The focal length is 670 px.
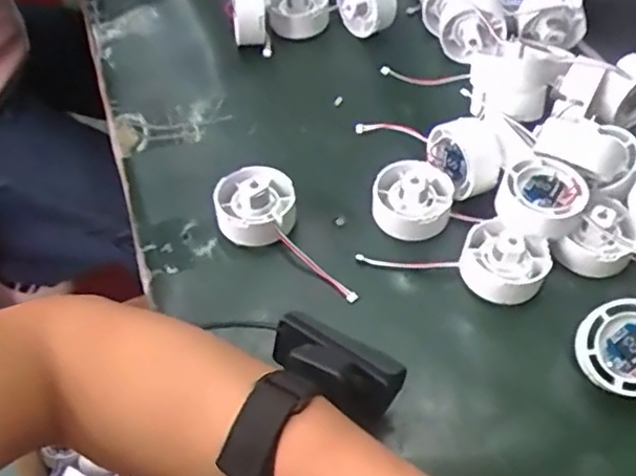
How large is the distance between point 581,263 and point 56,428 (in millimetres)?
333

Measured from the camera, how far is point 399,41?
625 millimetres

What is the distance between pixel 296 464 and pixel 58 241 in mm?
773

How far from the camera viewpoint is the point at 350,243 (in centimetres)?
45.9

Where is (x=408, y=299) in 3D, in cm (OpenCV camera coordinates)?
(5.9, 4.0, 43.7)

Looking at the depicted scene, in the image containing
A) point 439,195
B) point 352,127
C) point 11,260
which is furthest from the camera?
point 11,260

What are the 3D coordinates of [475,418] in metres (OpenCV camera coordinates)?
(0.090, 0.103, 0.382)

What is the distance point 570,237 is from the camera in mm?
442

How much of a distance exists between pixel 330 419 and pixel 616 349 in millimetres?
180

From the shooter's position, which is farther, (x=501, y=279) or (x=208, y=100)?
(x=208, y=100)

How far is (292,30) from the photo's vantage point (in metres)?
0.60

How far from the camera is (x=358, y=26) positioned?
604mm

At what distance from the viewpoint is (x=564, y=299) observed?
0.44 meters

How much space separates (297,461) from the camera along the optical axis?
30.1cm

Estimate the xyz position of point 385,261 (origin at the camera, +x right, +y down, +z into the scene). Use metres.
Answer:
(0.046, 0.016, 0.453)

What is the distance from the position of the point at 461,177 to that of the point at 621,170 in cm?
10.7

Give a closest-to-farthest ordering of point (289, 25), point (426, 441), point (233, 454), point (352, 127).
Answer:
point (233, 454) < point (426, 441) < point (352, 127) < point (289, 25)

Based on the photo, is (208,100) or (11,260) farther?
(11,260)

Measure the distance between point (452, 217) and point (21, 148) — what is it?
63.3 cm

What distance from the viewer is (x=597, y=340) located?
15.25 inches

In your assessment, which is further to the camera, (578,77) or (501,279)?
(578,77)

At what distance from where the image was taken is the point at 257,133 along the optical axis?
544 mm

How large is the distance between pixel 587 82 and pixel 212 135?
11.58 inches
